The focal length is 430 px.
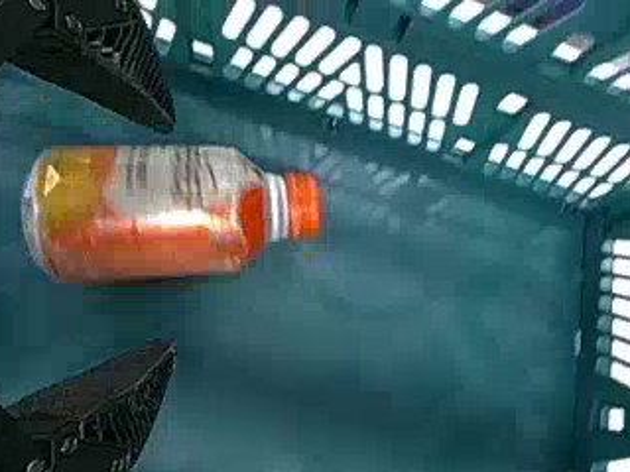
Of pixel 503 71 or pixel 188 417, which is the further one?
pixel 188 417

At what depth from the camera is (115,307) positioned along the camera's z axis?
235 millimetres

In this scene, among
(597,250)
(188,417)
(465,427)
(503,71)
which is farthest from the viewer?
(597,250)

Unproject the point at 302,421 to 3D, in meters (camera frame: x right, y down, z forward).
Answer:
(-0.007, 0.103, 0.237)

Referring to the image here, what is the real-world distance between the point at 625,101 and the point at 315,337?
0.20 metres

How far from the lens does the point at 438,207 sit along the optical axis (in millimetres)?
289

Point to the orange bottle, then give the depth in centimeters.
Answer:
[152, 213], 17.7 centimeters

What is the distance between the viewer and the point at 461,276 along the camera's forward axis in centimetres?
27.9

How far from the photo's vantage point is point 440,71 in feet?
0.70

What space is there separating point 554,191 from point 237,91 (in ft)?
0.74

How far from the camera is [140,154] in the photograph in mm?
188

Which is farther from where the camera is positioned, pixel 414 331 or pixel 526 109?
pixel 414 331

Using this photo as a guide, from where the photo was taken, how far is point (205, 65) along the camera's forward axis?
0.869 feet

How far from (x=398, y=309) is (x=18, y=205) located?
22.3cm

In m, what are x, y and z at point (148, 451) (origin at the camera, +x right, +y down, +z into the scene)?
(-0.084, 0.109, 0.220)

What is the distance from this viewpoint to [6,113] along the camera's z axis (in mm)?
252

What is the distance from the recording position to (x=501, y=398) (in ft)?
0.86

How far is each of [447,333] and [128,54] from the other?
0.742ft
